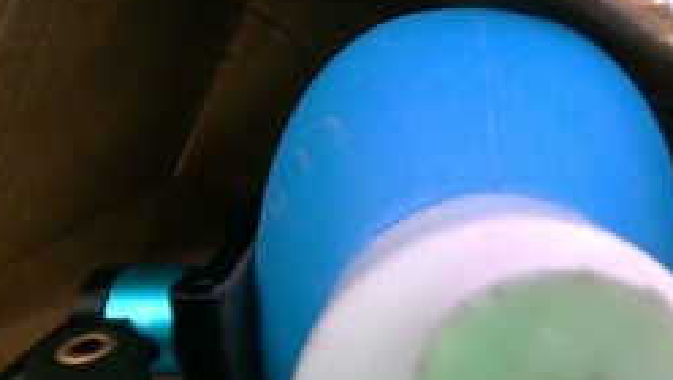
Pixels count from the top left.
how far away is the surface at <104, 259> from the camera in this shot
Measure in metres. Estimated at 0.150 metres.
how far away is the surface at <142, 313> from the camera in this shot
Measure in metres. Estimated at 0.083 metres.
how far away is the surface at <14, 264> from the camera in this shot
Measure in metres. Estimated at 0.129 metres.
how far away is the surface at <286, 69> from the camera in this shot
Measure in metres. Estimated at 0.223 metres.
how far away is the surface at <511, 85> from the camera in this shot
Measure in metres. Estimated at 0.073 metres.
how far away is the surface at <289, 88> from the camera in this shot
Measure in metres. Estimated at 0.225 metres.
